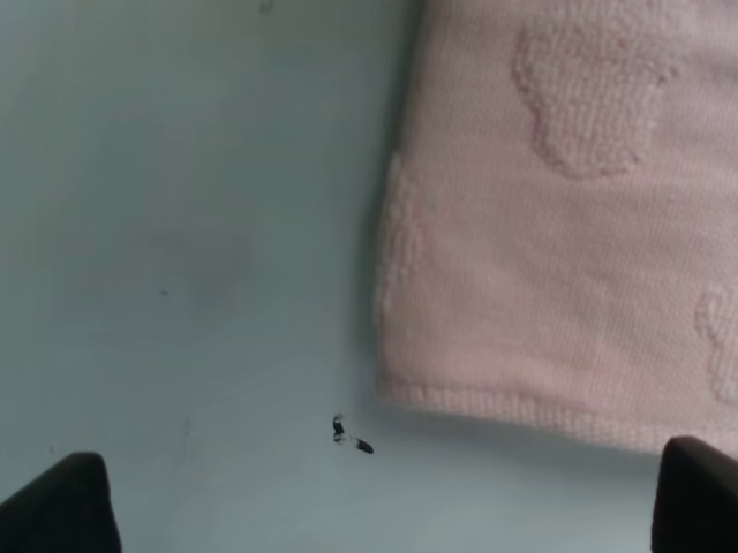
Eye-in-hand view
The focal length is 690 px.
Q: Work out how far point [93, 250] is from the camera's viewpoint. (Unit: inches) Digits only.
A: 6.5
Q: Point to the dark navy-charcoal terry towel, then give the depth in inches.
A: no dark navy-charcoal terry towel in view
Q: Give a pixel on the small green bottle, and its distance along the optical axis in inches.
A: can't see any small green bottle
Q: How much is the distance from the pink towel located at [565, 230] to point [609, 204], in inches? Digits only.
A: 0.4
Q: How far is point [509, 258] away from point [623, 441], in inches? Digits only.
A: 1.9
